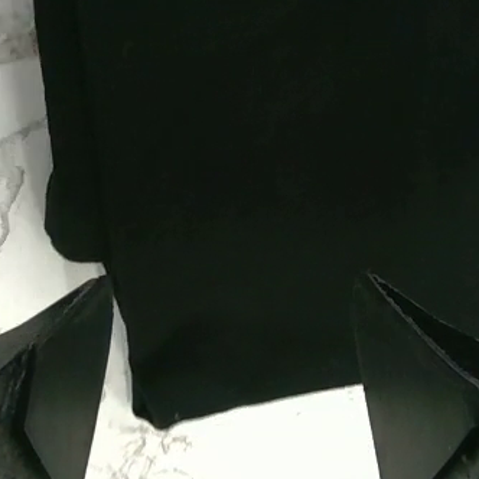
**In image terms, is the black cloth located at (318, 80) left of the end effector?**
No

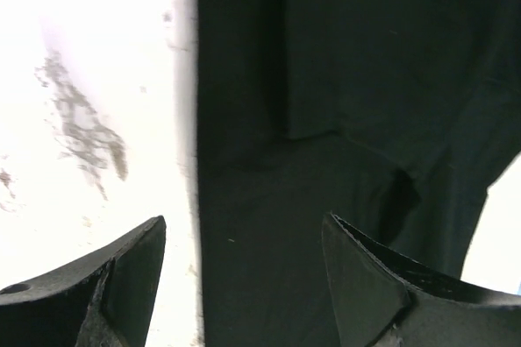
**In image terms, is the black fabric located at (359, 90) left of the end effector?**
No

